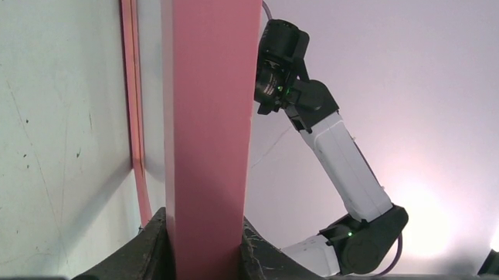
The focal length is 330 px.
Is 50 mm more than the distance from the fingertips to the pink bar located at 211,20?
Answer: No.
